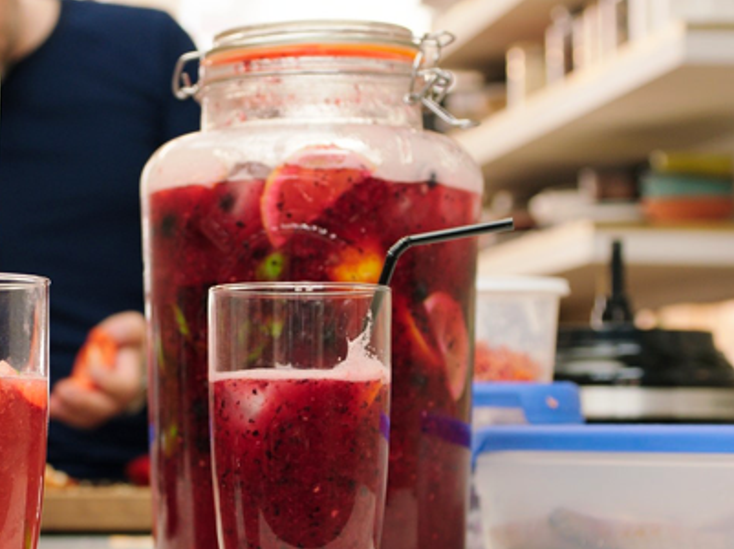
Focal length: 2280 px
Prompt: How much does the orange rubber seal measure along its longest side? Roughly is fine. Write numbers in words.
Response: Ten centimetres

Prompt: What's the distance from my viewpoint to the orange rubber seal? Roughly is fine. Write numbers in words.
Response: One hundred thirteen centimetres

